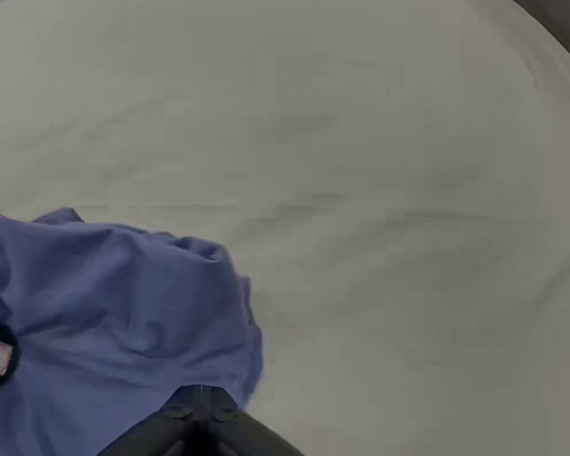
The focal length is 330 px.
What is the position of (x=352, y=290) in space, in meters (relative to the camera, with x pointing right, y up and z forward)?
(0.054, -0.047, 0.252)

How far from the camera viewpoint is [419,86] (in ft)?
1.311

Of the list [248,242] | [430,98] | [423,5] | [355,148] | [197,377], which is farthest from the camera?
[423,5]

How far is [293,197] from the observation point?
0.949 feet

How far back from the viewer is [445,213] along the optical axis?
29.6 cm

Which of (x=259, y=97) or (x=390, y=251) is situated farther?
(x=259, y=97)

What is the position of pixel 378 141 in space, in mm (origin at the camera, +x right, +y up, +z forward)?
(101, 90, 335)

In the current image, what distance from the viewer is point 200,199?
0.923 ft

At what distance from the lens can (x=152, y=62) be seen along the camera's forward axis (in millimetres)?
395

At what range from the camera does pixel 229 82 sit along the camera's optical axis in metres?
0.371

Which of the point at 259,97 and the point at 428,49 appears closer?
the point at 259,97

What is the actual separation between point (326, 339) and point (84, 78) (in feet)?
1.490

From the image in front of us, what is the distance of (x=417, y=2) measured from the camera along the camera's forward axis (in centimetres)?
59.6

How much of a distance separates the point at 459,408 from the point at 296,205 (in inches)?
8.49

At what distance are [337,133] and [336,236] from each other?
122 millimetres

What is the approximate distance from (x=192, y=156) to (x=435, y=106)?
0.304 m

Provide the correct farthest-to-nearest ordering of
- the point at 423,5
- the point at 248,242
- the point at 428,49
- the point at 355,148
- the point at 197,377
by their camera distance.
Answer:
1. the point at 423,5
2. the point at 428,49
3. the point at 355,148
4. the point at 248,242
5. the point at 197,377

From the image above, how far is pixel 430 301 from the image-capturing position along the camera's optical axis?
25.4 centimetres

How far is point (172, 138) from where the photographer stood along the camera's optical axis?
317mm

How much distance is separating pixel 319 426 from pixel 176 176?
24.3 cm

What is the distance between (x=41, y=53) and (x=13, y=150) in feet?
0.930

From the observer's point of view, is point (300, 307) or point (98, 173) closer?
point (300, 307)

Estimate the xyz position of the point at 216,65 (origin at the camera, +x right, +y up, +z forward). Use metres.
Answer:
(-0.079, 0.213, 0.390)
